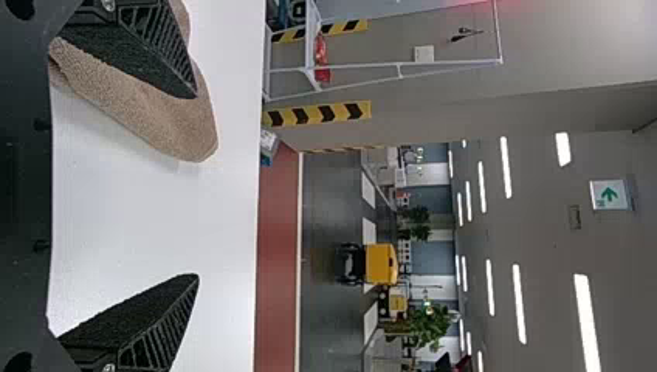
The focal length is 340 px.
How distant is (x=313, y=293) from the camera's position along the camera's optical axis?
347.3 cm

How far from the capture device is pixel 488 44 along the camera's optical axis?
6.916ft

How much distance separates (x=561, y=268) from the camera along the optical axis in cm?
392.8

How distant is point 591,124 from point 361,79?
1704 millimetres

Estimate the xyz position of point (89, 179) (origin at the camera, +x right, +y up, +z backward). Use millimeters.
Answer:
(-211, 5, -287)

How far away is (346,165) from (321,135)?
9.003ft

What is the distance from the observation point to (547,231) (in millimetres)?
4326

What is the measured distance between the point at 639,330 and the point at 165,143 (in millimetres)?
3553

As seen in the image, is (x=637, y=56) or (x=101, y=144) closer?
(x=101, y=144)

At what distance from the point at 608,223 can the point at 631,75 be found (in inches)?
62.91

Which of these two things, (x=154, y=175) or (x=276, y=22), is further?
(x=276, y=22)

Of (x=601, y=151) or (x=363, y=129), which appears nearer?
(x=363, y=129)

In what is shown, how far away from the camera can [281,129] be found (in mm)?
2542

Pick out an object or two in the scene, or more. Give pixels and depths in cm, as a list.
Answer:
- towel (178, 132): 37.4 cm

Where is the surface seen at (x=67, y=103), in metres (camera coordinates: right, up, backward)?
(-0.218, 0.067, -0.273)

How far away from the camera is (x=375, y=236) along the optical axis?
8397 millimetres

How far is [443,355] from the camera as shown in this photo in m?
6.087

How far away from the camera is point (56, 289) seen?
258 mm
